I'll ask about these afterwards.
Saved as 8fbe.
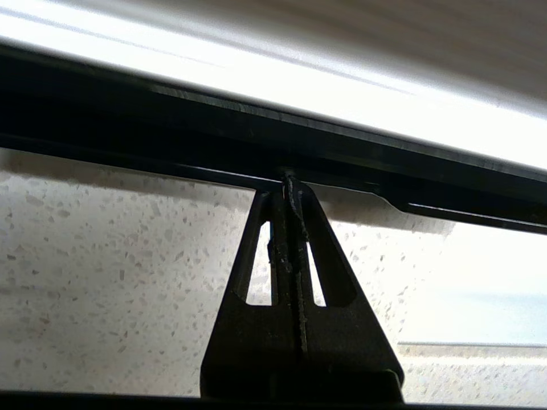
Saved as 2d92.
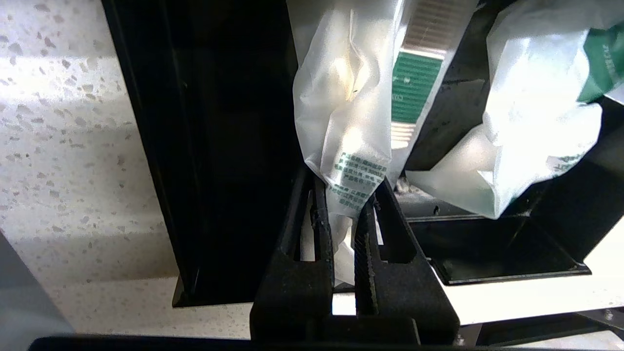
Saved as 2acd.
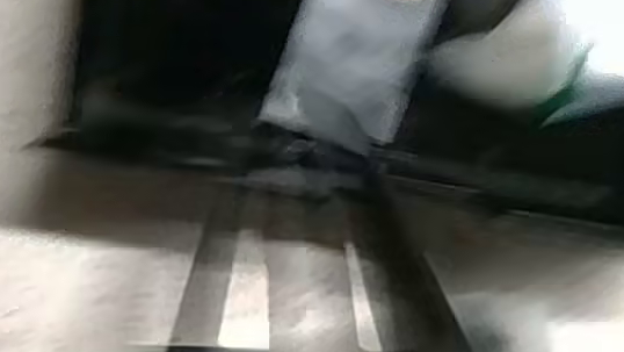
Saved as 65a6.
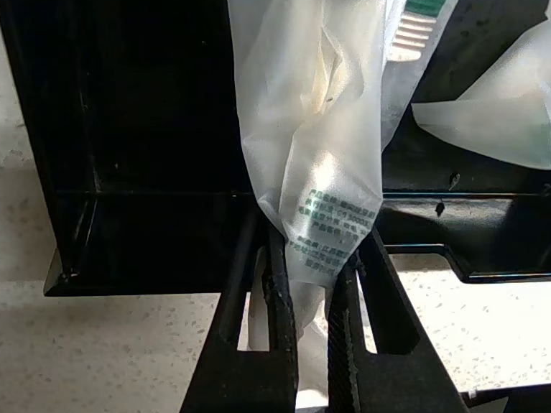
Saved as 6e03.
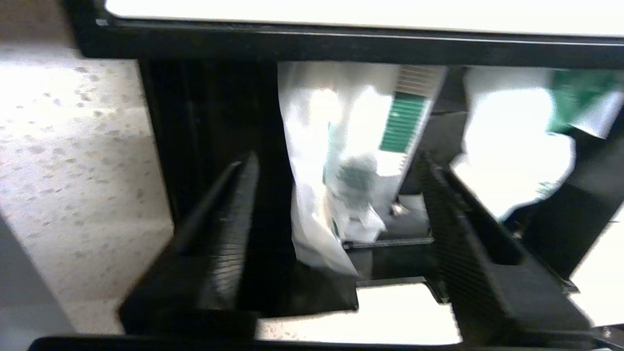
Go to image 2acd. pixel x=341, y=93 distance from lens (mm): 241
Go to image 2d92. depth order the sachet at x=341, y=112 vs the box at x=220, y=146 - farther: box
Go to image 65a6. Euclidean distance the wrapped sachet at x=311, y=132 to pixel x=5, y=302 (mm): 158
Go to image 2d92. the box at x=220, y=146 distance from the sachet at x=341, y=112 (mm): 70
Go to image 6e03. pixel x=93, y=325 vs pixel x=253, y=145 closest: pixel x=253, y=145
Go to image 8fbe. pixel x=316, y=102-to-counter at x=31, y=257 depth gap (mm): 64
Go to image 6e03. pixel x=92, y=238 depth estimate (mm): 184
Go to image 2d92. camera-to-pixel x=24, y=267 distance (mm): 183
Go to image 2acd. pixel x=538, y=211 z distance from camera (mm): 249
